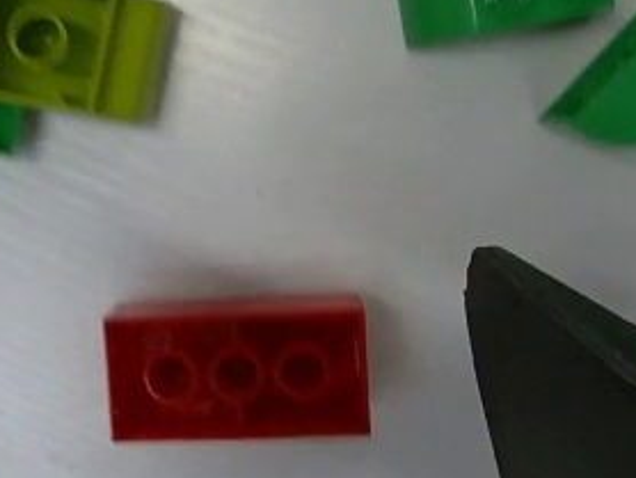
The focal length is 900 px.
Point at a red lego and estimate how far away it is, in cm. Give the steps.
Location: (257, 369)
Edges: (109, 375), (367, 365)
Apparent size = sqrt((367 - 109)^2 + (375 - 365)^2) = 258 px
True size ≈ 6.3 cm
Depth = focal length * true size / apparent size = 900 * 6.3 / 258 = 22.0 cm
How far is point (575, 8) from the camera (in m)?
0.208
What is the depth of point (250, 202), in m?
0.237
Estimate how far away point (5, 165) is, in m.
0.242
